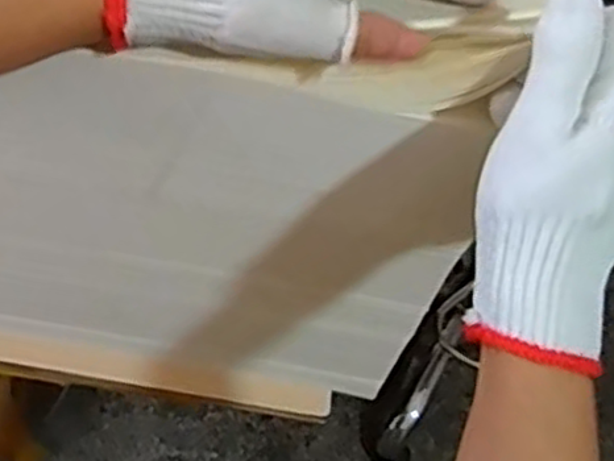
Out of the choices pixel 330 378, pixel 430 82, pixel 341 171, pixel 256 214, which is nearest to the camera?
pixel 430 82

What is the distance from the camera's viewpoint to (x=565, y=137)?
0.317 m

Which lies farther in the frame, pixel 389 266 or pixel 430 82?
pixel 389 266

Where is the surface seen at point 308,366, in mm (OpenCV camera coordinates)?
(0, 101, 627)

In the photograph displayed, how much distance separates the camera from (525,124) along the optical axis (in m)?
0.323

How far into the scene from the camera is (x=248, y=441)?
1.422 metres

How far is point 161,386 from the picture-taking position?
656 millimetres

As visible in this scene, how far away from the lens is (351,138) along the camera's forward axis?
1.282ft

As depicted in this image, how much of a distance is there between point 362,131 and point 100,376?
14.73 inches

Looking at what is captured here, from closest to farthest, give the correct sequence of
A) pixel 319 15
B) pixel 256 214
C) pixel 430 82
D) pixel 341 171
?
pixel 319 15
pixel 430 82
pixel 341 171
pixel 256 214

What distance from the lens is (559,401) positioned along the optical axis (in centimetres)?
31.9

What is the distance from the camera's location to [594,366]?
330mm

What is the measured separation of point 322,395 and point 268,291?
0.152 meters

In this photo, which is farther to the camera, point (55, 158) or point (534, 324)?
point (55, 158)

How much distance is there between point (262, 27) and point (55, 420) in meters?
1.207

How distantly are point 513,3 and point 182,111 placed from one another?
16.1 cm

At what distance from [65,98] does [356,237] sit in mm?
183

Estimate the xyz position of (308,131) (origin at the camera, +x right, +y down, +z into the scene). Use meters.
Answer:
(0.001, -0.048, 0.386)

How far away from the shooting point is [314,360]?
62.1 centimetres

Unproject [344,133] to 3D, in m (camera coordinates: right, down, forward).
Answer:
(0.017, -0.046, 0.387)

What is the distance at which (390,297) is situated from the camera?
52.3cm

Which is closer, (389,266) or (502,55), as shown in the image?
(502,55)

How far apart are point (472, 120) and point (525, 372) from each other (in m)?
0.112
